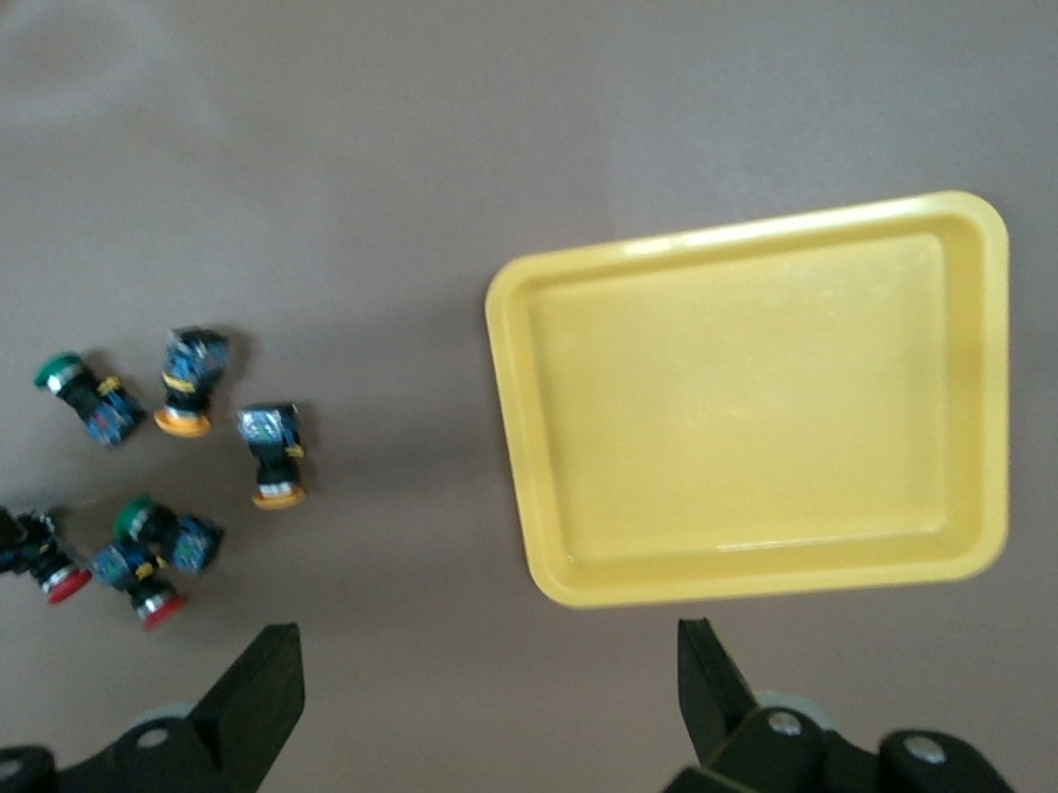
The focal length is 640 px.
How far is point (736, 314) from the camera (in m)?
0.449
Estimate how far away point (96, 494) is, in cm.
55.7
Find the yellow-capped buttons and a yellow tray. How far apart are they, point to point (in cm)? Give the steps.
Yellow-capped buttons: pixel (273, 455), depth: about 49.5 cm
Yellow tray: pixel (744, 570), depth: about 47.0 cm
Offset in the image plane: about 36.7 cm
Depth offset = 49.5 - 47.0 = 2.5 cm
Straight-line distance = sqrt(offset in the image plane^2 + depth offset^2) = sqrt(36.7^2 + 2.5^2) = 36.8 cm
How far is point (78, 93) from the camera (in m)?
0.475
